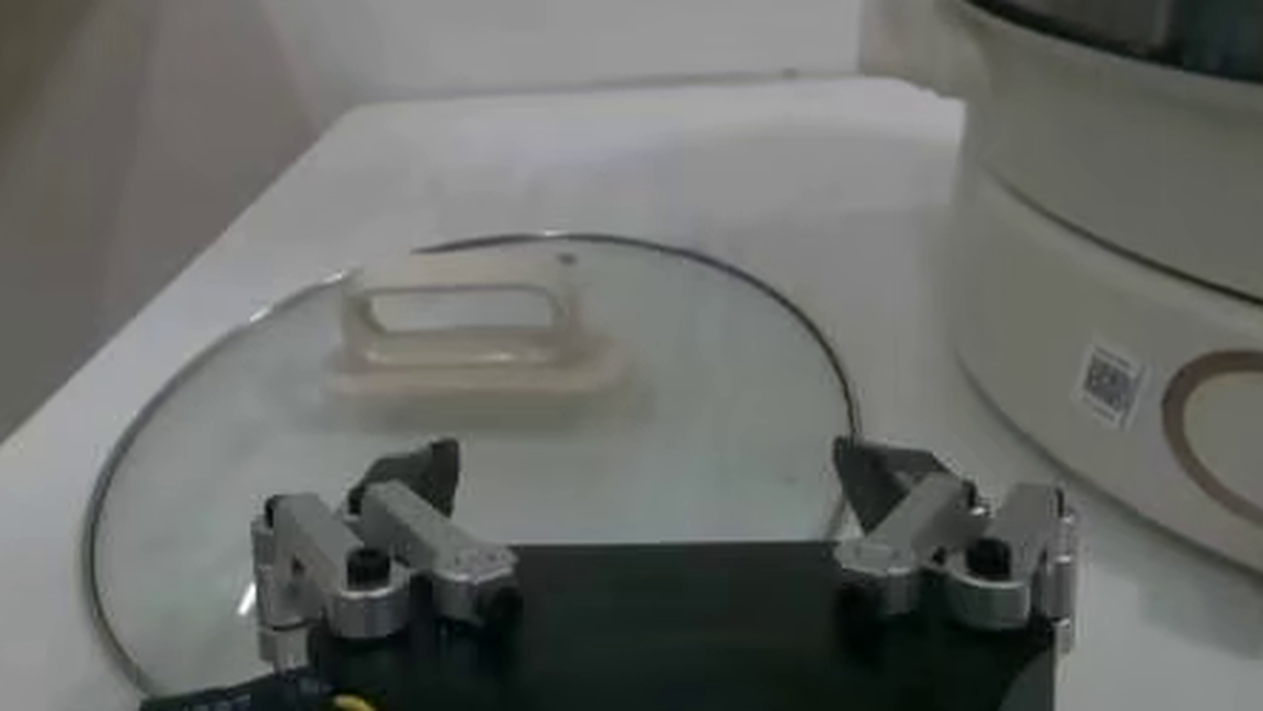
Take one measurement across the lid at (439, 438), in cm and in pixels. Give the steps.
Real size ≈ 28.5 cm
Edge pixels: (87, 526), (824, 343)
Size in pixels = √((824 - 87)² + (526 - 343)²) = 759 px
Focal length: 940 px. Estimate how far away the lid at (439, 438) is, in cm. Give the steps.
Distance = focal length · real size / size in pixels = 940 · 28.5 / 759 = 35.3 cm
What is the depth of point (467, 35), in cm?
69.2
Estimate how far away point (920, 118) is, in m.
0.580
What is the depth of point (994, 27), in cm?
26.9
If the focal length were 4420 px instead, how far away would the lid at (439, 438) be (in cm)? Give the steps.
Distance = focal length · real size / size in pixels = 4420 · 28.5 / 759 = 166.0 cm
